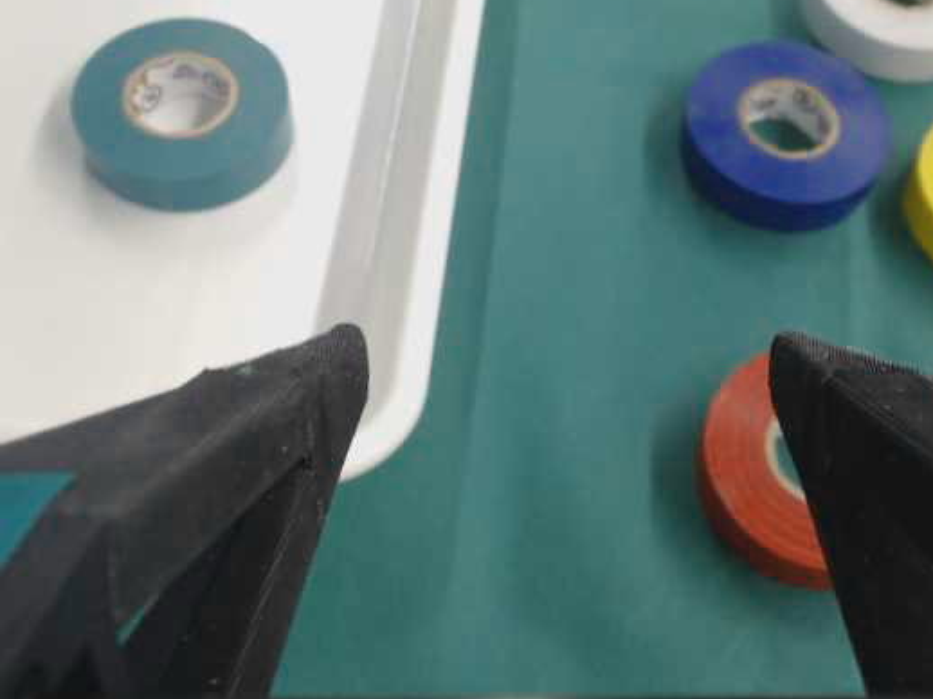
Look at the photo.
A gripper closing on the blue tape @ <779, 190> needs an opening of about 0.07 m.
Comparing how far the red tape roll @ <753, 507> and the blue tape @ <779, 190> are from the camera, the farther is the blue tape.
